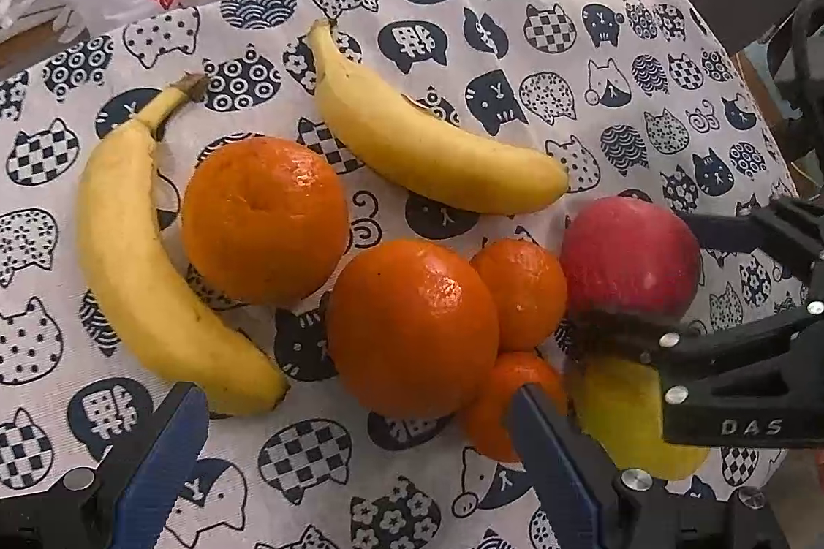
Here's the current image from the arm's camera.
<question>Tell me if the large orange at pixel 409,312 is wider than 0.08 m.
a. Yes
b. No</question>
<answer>b</answer>
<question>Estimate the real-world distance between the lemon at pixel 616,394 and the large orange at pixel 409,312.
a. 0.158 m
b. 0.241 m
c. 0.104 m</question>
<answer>c</answer>
